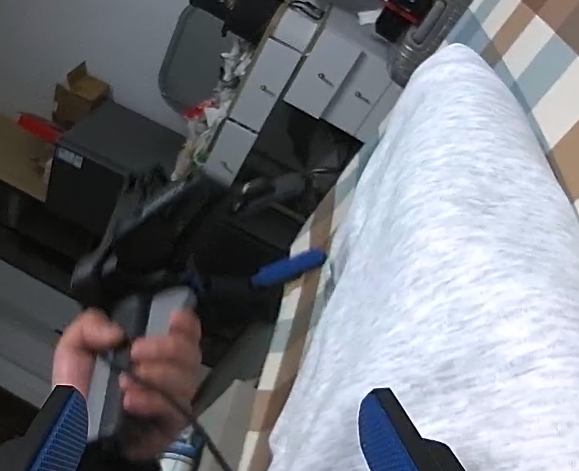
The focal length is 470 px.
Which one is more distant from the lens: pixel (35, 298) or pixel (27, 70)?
Pixel (35, 298).

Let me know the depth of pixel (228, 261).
Approximately 2.37 metres.

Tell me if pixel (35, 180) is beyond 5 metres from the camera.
No.

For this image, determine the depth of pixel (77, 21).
Approximately 2.12 metres.

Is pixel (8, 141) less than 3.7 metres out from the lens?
Yes.

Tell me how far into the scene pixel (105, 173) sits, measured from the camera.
Approximately 2.14 metres.

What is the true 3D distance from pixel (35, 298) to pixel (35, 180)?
Approximately 1.05 metres.

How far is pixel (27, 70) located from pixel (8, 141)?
Approximately 0.46 metres.

